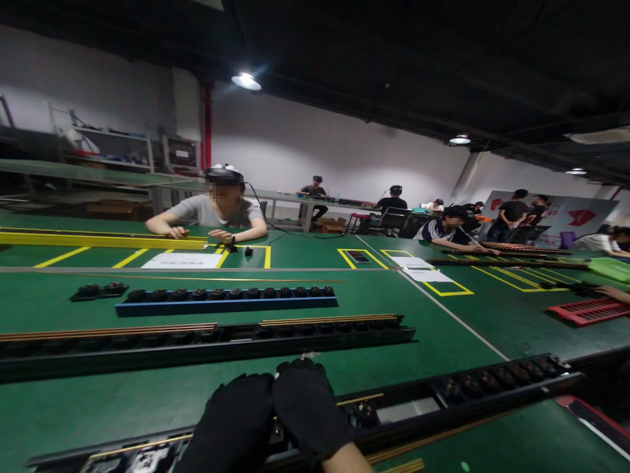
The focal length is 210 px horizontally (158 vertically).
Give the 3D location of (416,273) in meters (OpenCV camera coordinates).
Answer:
(0.496, 0.239, 0.933)

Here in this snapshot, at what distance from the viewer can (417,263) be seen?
3.523 ft

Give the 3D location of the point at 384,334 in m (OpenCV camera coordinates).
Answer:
(0.173, 0.320, 0.487)

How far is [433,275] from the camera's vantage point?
0.928m

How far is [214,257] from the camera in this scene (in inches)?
36.79

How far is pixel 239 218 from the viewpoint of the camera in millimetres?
1441

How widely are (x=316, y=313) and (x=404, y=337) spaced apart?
9.81 inches

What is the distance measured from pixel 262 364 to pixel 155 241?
790 millimetres

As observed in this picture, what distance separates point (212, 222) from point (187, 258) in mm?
609

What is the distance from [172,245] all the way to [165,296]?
0.475 meters

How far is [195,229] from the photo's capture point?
57.66 inches

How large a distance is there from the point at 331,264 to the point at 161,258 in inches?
26.33

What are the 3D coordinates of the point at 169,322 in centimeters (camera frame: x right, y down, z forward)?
(-34.0, 27.4, 54.7)

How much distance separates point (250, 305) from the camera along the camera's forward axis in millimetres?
597

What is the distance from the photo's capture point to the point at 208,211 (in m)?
1.391

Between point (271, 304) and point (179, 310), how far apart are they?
21.5 centimetres

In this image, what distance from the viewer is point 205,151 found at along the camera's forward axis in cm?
596.9

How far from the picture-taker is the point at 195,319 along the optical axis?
558mm
